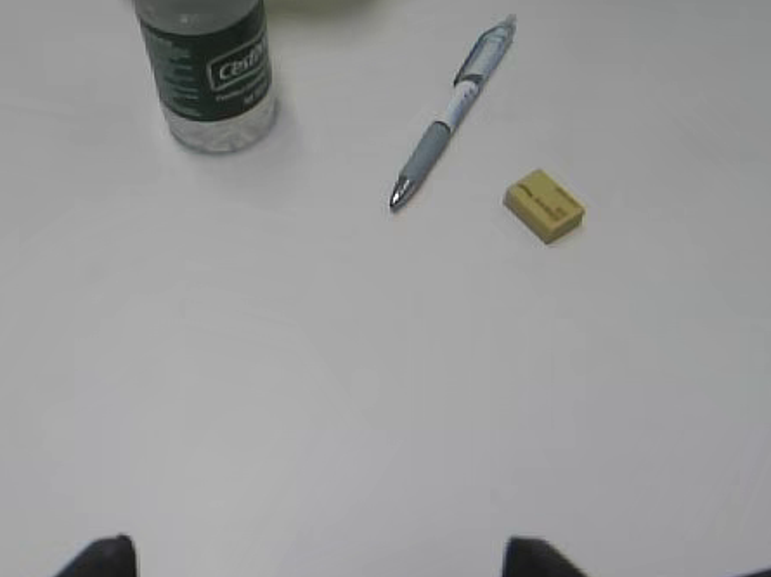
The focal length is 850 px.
1. If the image were flipped only top to bottom, which side of the small yellow eraser block @ 536,198 would the bottle @ 201,30 be on, right or left?
left
2. Sliding the bottle @ 201,30 toward the small yellow eraser block @ 536,198? Push it right or left, as the camera sees it?
right
3. When a scanner sweeps this picture from top to bottom, does it reach the bottle @ 201,30 later than the small yellow eraser block @ 536,198?
no
